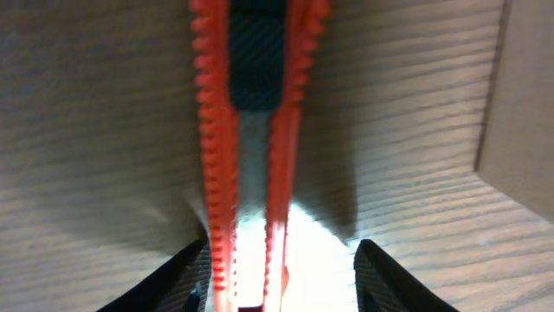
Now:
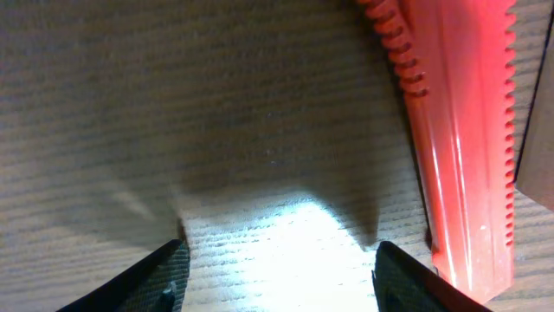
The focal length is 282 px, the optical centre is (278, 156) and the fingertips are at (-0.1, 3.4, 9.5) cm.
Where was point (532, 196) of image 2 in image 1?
[492, 183]
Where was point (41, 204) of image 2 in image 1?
out of view
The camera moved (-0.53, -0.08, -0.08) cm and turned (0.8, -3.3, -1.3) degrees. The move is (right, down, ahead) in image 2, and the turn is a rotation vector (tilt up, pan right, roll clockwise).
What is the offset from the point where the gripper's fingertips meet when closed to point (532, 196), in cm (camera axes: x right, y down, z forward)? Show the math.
In image 1: (492, 183)
Lens distortion: small
With the camera's turn undone = (492, 183) rotated by (-0.8, 3.3, 1.3) degrees = (518, 194)
Disparity in x = 518 - 532 = -14 px
Pixels from centre = 518 - 278 = 240 px
Depth = (focal length * move right - pixels from centre * move ahead) / disparity = (282 * (-0.53) - 240 * (-0.08)) / (-14) = (-149.46 - (-19.2)) / (-14) = -130.26 / (-14) = 9.3 cm
Right of the camera = (x - centre x) * depth / focal length = (532 - 278) * 9.3 / 282 = 8.4 cm
Down from the camera = (y - centre y) * depth / focal length = (196 - 156) * 9.3 / 282 = 1.3 cm
From the fingertips = (right, down, depth) - fingertips = (8.4, 1.3, 9.3) - (-0.1, 3.4, 9.5) = (8.5, -2.1, -0.2) cm
Between the fingers? no
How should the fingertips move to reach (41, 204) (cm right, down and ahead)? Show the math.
In image 1: out of view, so can't triangulate
Depth ≈ 8.8 cm
Right of the camera = (x - centre x) * depth / focal length = (41 - 278) * 8.8 / 282 = -7.4 cm
Down from the camera = (y - centre y) * depth / focal length = (204 - 156) * 8.8 / 282 = 1.5 cm
From the fingertips = (right, down, depth) - fingertips = (-7.4, 1.5, 8.8) - (-0.1, 3.4, 9.5) = (-7.3, -1.9, -0.7) cm
Between the fingers? no
